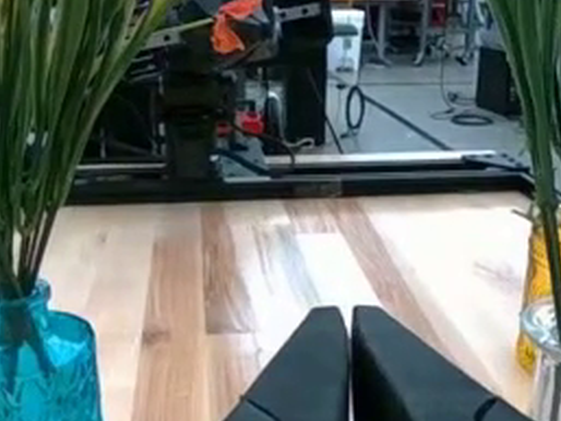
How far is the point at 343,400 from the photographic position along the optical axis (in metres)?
0.074

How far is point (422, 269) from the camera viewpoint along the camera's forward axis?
56.8 cm

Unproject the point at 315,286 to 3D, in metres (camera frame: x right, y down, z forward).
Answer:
(0.026, 0.058, 0.535)

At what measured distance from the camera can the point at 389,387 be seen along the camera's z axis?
0.080m

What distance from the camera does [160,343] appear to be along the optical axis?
45.4cm

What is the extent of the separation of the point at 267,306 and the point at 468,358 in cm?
14.4

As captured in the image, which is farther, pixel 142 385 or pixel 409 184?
pixel 409 184

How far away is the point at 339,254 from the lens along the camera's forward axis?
59.7cm

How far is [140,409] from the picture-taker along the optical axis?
1.267ft

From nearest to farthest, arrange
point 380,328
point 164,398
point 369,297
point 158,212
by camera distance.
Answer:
point 380,328 < point 164,398 < point 369,297 < point 158,212

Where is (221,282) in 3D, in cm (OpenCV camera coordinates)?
(-4.5, 5.5, 54.2)

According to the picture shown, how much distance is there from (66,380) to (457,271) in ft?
1.149

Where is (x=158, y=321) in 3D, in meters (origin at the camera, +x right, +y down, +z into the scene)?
(-0.082, 0.075, 0.480)

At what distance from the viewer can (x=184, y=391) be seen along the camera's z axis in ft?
1.319

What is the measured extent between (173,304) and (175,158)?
29.0 cm

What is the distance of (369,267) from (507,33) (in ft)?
1.192

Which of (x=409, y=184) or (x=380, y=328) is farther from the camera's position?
(x=409, y=184)

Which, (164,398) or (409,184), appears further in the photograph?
(409,184)

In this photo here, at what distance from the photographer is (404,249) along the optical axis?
23.99 inches

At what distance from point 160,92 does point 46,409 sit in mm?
490

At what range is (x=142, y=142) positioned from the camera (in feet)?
2.781

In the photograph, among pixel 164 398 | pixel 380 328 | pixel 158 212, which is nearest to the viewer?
pixel 380 328
